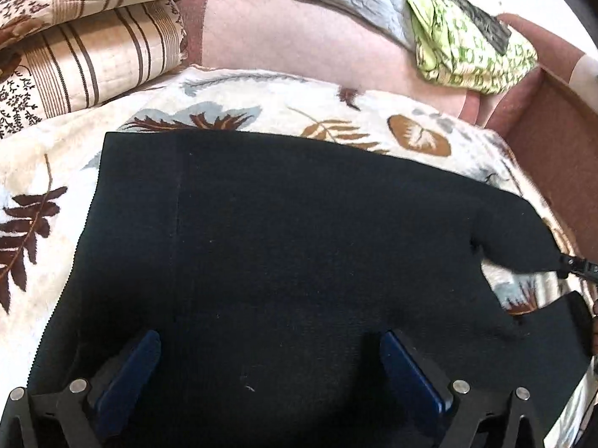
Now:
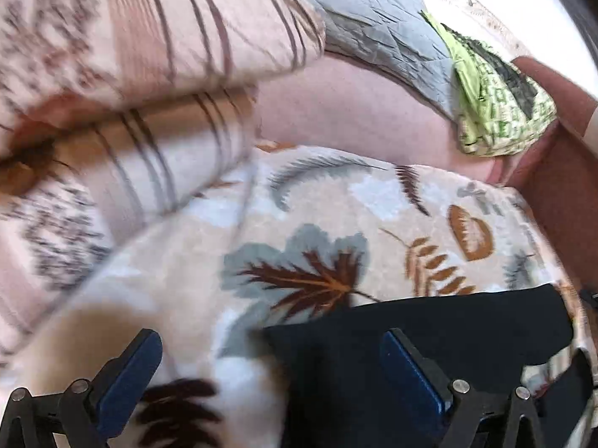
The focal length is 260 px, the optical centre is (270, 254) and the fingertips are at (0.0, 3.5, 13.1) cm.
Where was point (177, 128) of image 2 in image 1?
[103, 41]
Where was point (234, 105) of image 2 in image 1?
[157, 26]
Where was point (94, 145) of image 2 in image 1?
[44, 54]
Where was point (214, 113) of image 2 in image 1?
[136, 31]
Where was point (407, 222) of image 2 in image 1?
[325, 109]
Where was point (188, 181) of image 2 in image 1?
[110, 79]
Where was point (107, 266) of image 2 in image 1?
[34, 126]
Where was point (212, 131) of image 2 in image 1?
[133, 43]
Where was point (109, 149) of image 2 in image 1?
[53, 56]
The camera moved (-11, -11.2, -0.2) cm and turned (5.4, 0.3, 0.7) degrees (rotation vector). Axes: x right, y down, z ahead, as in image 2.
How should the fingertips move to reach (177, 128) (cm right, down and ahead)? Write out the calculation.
Same point in image 1: (103, 41)
Lens distortion: too large to triangulate
Estimated depth: about 18.6 cm
Right of the camera: about -7.7 cm
Down from the camera: about -10.4 cm
From the fingertips = (right, down, depth) - fingertips = (-7.7, -10.4, 18.6) - (0.0, 3.5, 13.1) = (-7.7, -13.9, 5.5) cm
Would the fingertips close on that exact spot? no
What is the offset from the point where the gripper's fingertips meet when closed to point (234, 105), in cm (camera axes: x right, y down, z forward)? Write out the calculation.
Same point in image 1: (157, 26)
Lens distortion: too large to triangulate
Estimated depth: about 23.1 cm
Right of the camera: about -3.6 cm
Down from the camera: about -15.1 cm
From the fingertips = (right, down, depth) - fingertips = (-3.6, -15.1, 23.1) - (0.0, 3.5, 13.1) = (-3.6, -18.6, 10.0) cm
Would the fingertips close on that exact spot? no
